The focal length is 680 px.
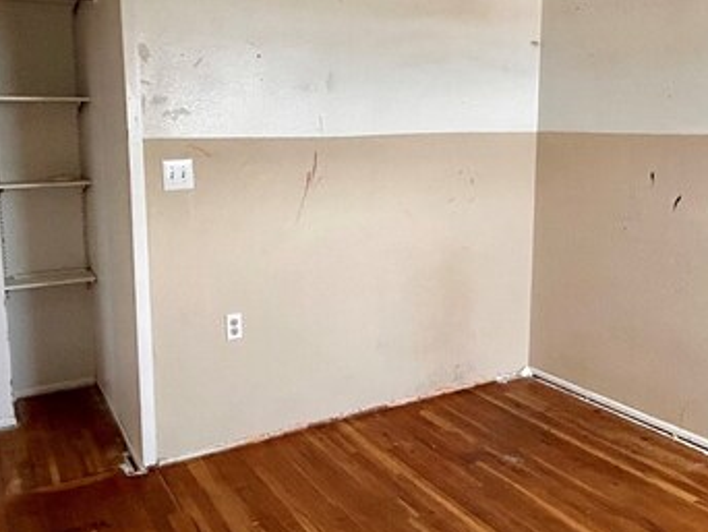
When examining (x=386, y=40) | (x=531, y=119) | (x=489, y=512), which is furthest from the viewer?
(x=531, y=119)

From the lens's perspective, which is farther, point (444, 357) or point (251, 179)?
point (444, 357)

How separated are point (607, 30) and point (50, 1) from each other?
260 cm

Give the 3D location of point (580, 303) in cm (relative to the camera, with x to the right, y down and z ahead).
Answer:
(112, 18, 337)

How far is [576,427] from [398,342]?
885mm

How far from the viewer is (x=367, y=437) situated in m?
3.01

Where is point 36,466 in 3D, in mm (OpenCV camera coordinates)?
(-1285, 806, 2765)

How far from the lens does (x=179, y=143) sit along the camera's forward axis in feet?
8.33

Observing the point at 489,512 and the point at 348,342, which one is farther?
the point at 348,342

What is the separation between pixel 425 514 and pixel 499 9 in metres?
2.30

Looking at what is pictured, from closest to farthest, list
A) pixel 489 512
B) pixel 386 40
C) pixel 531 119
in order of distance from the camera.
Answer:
pixel 489 512 → pixel 386 40 → pixel 531 119

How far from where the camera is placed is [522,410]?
3282 millimetres

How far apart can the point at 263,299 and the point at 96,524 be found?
1.03 m

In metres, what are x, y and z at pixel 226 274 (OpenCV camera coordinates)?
(-0.52, 0.03, 2.76)

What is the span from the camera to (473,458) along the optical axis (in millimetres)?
2831

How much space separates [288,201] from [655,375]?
5.88 feet

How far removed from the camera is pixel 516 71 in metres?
3.34

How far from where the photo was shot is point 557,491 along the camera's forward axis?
259cm

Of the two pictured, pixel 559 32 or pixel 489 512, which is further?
pixel 559 32

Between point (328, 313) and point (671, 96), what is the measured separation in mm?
1738

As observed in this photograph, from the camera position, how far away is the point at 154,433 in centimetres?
271

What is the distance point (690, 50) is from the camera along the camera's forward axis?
8.97 ft

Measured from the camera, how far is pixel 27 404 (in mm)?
3374
